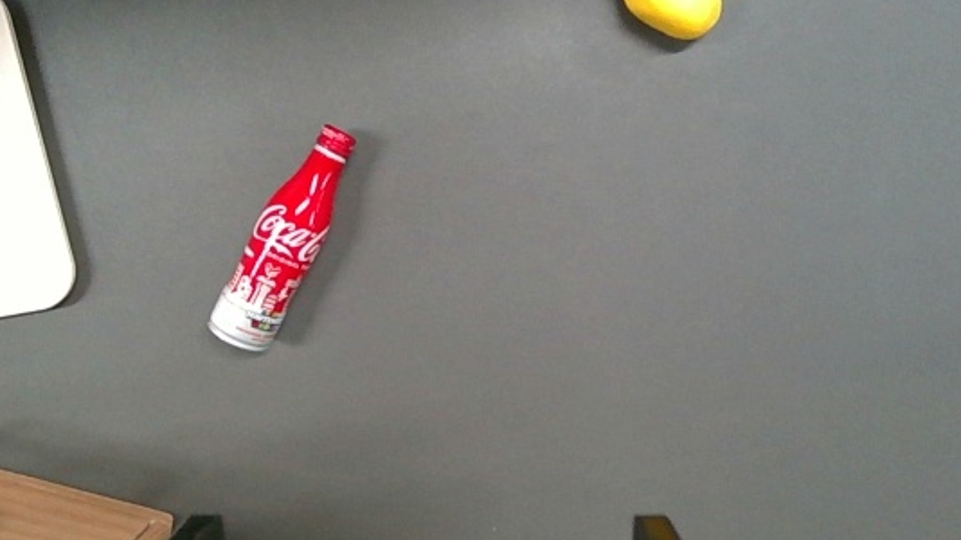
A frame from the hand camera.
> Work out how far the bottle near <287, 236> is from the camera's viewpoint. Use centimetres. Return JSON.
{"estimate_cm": 54}
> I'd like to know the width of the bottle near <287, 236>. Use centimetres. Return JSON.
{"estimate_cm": 5}
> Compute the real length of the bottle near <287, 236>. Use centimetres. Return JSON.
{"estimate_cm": 19}
